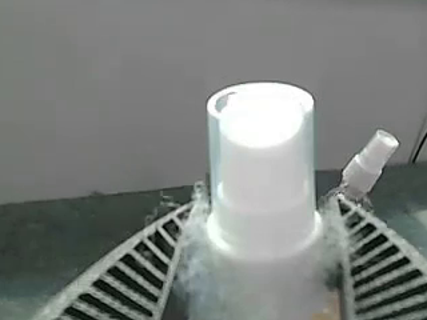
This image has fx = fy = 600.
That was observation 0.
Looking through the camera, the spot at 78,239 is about 50.3 cm away.
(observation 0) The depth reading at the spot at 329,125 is 69.4 cm.
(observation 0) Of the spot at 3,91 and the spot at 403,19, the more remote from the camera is the spot at 403,19.
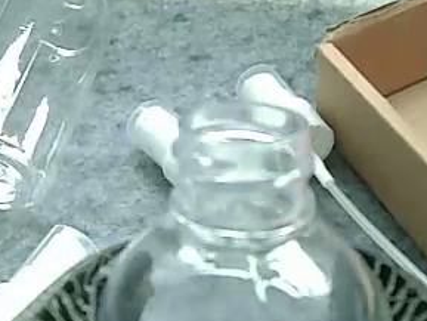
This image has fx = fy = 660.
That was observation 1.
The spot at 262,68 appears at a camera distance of 26.5 cm.
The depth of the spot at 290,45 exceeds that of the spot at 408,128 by 8.6 cm.
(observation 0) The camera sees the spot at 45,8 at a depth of 49.8 cm.
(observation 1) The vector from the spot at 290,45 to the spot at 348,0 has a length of 3.8 cm.
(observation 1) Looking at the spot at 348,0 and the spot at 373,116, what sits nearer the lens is the spot at 373,116.
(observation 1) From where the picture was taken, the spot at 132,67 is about 27.5 cm away.
